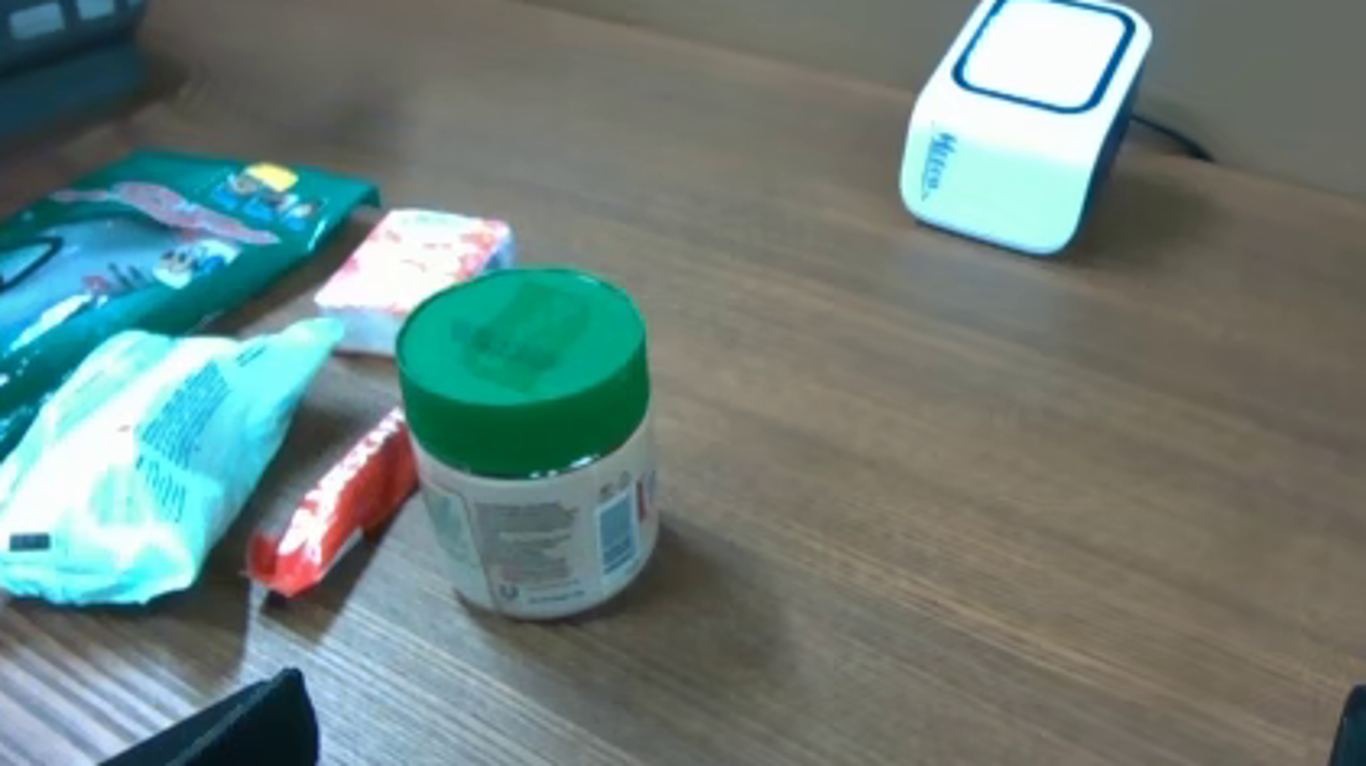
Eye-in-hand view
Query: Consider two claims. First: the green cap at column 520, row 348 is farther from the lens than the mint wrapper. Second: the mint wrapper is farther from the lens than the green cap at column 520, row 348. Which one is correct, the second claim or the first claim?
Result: the second claim
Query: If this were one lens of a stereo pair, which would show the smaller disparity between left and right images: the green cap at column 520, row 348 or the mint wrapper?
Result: the mint wrapper
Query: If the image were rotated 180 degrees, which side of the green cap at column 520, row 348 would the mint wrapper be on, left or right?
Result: right
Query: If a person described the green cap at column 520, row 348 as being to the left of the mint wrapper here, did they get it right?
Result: no
